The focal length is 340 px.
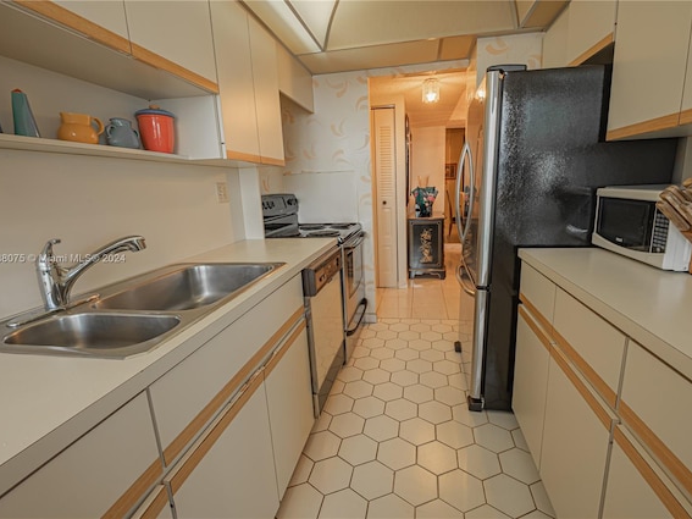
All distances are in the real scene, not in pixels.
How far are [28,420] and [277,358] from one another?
0.76 meters

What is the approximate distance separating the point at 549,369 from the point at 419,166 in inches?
195

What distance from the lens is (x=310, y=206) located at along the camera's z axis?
310cm

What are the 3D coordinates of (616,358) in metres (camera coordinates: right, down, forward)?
(0.65, 0.24, 0.78)

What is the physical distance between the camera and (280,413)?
49.2 inches

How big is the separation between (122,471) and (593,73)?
6.58ft

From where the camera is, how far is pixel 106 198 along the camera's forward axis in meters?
1.27

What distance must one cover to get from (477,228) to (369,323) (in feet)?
5.38

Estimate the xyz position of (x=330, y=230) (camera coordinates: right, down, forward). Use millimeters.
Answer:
(-116, -225, 2599)

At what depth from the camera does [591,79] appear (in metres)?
1.40

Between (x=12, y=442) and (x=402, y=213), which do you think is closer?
(x=12, y=442)

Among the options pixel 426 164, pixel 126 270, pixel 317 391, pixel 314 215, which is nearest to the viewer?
pixel 126 270

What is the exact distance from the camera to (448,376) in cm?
211

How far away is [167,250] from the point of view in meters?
1.56

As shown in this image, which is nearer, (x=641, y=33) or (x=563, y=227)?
(x=641, y=33)

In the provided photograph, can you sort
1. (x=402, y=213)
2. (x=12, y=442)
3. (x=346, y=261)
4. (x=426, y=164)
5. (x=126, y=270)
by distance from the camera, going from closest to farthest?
(x=12, y=442)
(x=126, y=270)
(x=346, y=261)
(x=402, y=213)
(x=426, y=164)

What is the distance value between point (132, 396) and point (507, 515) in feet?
4.39

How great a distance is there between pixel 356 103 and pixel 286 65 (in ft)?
2.35

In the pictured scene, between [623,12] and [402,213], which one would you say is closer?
[623,12]

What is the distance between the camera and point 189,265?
4.98 feet

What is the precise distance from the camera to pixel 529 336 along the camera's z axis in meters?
1.40

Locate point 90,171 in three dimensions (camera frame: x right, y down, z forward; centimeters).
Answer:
(-88, -30, 121)

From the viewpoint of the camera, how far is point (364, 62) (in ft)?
8.58
